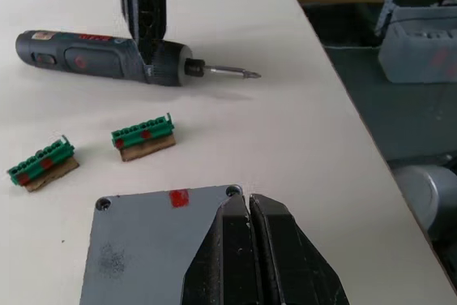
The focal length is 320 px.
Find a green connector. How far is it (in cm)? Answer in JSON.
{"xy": [55, 153], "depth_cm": 24.3}
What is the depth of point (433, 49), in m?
1.143
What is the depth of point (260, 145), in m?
0.259
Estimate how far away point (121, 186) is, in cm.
24.3
